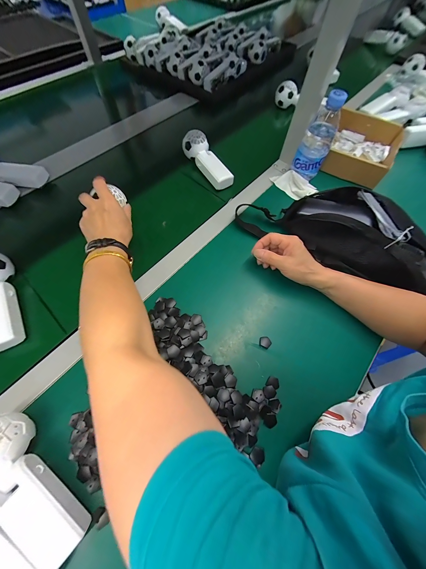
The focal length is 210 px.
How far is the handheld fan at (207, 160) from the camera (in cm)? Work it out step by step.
Edges: (187, 132), (226, 188)
Physical span ≈ 16.2 cm
Span in the image = √((226 − 187)² + (188 − 132)²) = 68 px
Distance from the camera = focal length × physical span / span in the image = 210 × 16.2 / 68 = 50.0 cm
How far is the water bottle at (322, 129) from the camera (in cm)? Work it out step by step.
Edges: (341, 90), (301, 176)
Physical span ≈ 20.7 cm
Span in the image = √((341 − 301)² + (176 − 90)²) = 95 px
Distance from the camera = focal length × physical span / span in the image = 210 × 20.7 / 95 = 45.8 cm
